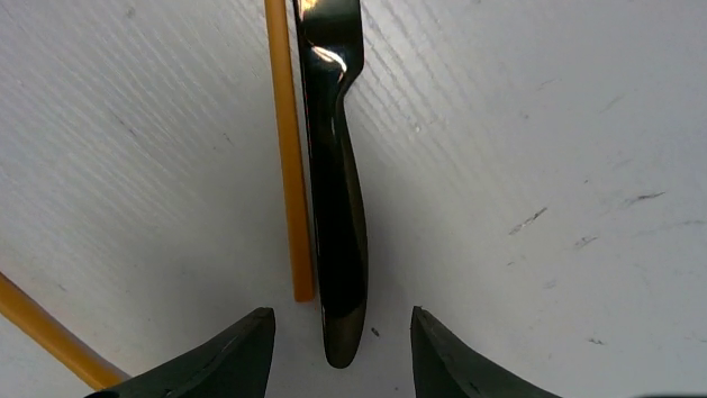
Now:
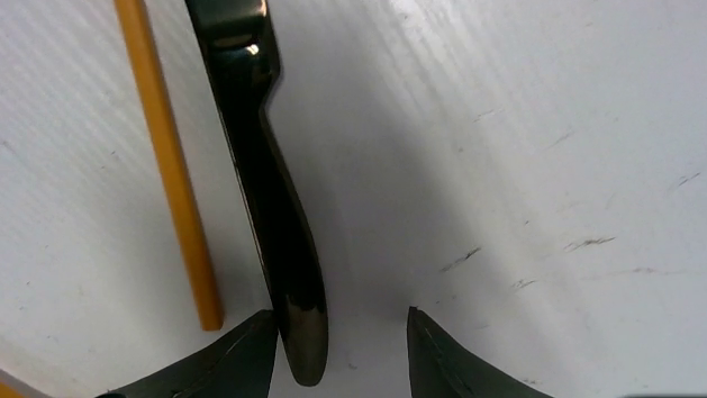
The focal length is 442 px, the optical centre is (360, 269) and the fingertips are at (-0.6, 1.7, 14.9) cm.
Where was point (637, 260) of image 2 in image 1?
[687, 212]
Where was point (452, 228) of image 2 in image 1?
[521, 191]
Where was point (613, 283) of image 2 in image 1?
[666, 237]
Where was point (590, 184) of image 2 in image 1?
[640, 143]
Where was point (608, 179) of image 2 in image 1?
[656, 136]
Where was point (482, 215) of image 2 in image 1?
[547, 176]
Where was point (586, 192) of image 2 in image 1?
[637, 150]
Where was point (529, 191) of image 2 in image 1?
[587, 152]
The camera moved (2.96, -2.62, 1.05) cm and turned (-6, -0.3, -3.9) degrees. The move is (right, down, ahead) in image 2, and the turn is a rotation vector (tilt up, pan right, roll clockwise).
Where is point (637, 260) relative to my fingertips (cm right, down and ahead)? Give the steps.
Match in image 1: (687, 212)
Lens distortion: small
With the camera's turn undone = (687, 212) rotated by (6, 0.3, 3.9) degrees = (701, 187)
Shift in y = 187 - 260 = -73 px
Pixels from centre = 187 - 269 = -82 px
Depth = (focal length · move down - pixels from centre · move ahead) / shift = (442 · (-2.62) - (-82) · 1.05) / (-73) = (-1158.04 - (-86.1)) / (-73) = -1071.94 / (-73) = 14.7 cm
Right of the camera ≈ 9.4 cm
Down from the camera ≈ -0.3 cm
Offset = (right, down, depth) - fingertips = (9.4, -0.3, 14.7) - (-0.6, 1.7, 14.9) = (10.0, -2.0, -0.2) cm
Would the fingertips close on that exact spot? no
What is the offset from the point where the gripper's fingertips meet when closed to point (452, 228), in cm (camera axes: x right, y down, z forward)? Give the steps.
Match in image 1: (521, 191)
Lens distortion: small
With the camera's turn undone = (521, 191) rotated by (6, 0.3, 3.9) degrees = (534, 154)
Shift in x = 534 - 452 = 82 px
Pixels from centre = 534 - 360 = 174 px
Depth = (focal length · move right - pixels from centre · move ahead) / shift = (442 · 2.96 - 174 · 1.05) / 82 = (1308.32 - 182.7) / 82 = 1125.62 / 82 = 13.7 cm
Right of the camera = (x - centre x) · depth / focal length = (452 - 360) · 13.7 / 442 = 2.9 cm
Down from the camera = (y - centre y) · depth / focal length = (228 - 269) · 13.7 / 442 = -1.3 cm
Offset = (right, down, depth) - fingertips = (2.9, -1.3, 13.7) - (-0.6, 1.7, 14.9) = (3.5, -3.0, -1.2) cm
Would the fingertips close on that exact spot? no
